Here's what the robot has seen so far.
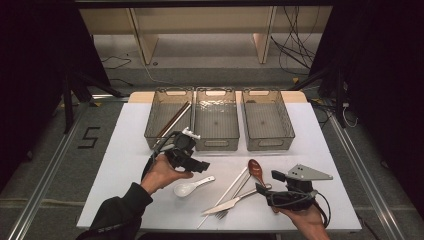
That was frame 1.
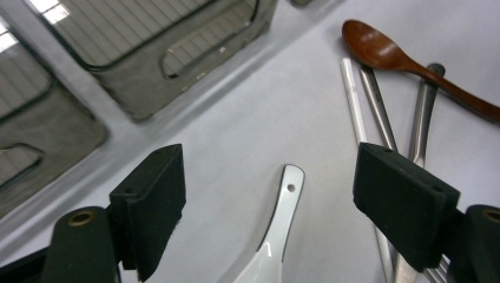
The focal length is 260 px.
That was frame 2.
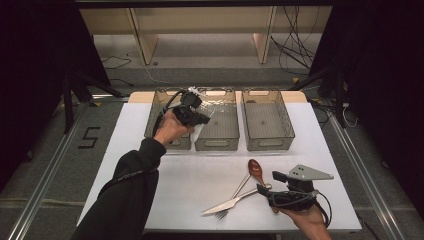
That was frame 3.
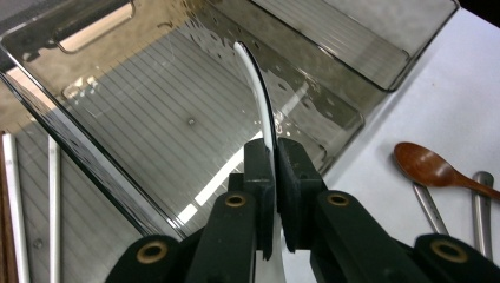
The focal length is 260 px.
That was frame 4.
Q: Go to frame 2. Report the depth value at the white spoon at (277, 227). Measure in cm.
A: 17.6 cm
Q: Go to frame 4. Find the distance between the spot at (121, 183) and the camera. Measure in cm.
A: 23.6 cm
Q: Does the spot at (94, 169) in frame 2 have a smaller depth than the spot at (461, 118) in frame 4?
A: yes
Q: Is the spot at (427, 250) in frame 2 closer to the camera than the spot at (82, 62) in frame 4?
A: yes
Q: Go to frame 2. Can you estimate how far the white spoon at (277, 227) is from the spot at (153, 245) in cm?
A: 11.8 cm
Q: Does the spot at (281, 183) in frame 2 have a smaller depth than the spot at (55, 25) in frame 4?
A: yes
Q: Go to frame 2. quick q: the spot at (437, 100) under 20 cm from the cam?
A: no
